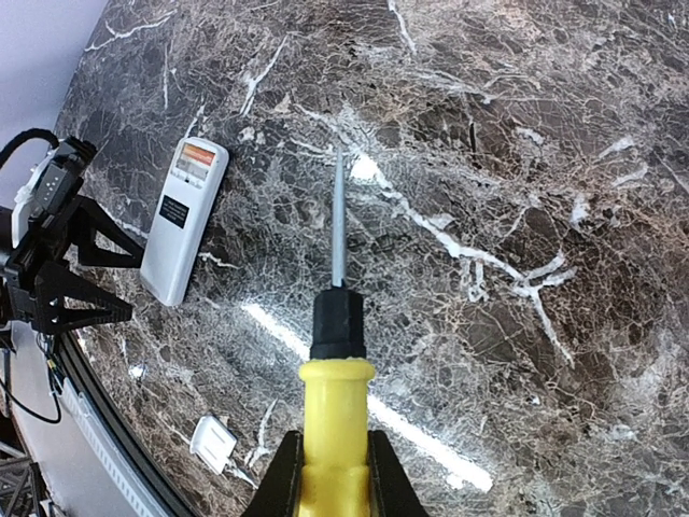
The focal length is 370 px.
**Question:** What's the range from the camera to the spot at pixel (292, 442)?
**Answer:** ~3.2 inches

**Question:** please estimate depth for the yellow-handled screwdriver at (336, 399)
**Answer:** ~3.1 inches

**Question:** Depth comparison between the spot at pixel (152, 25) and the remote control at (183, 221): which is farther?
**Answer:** the spot at pixel (152, 25)

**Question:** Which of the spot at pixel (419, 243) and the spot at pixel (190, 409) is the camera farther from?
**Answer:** the spot at pixel (190, 409)

